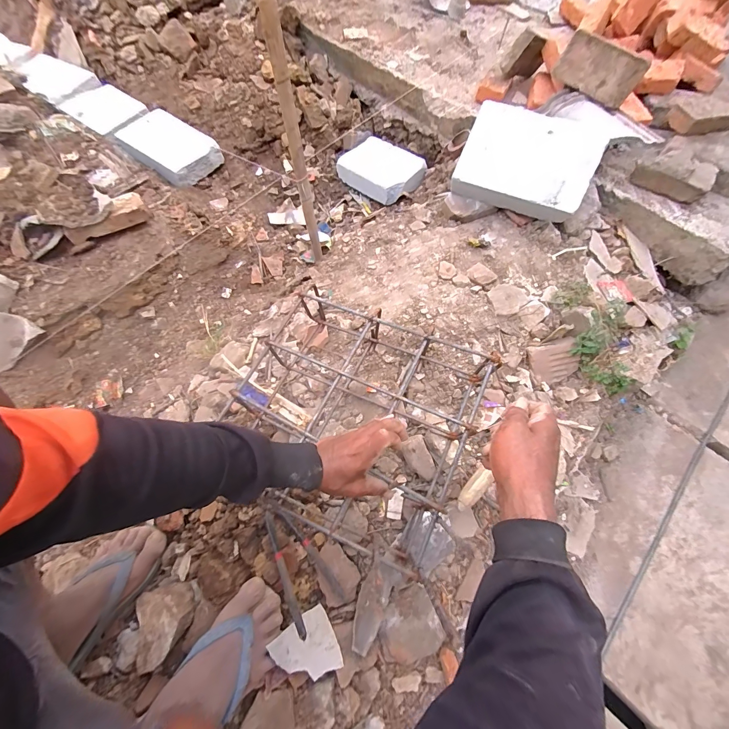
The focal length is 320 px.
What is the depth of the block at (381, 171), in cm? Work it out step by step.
Endpoints: (344, 153), (416, 188)
Actual size ~ 29.6 cm
Size in pixels = sqrt((416 - 344)**2 + (188 - 153)**2) = 80 px
Depth = focal length * actual size / size in pixels = 320 * 29.6 / 80 = 118.4 cm
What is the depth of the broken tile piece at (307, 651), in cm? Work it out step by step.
Endpoints: (275, 664), (335, 633)
Actual size ~ 10.5 cm
Size in pixels = sqrt((335 - 275)**2 + (664 - 633)**2) = 68 px
Depth = focal length * actual size / size in pixels = 320 * 10.5 / 68 = 49.4 cm
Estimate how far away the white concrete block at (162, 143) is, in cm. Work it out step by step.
Endpoints: (135, 120), (210, 174)
Actual size ~ 33.4 cm
Size in pixels = sqrt((210 - 135)**2 + (174 - 120)**2) = 92 px
Depth = focal length * actual size / size in pixels = 320 * 33.4 / 92 = 116.2 cm
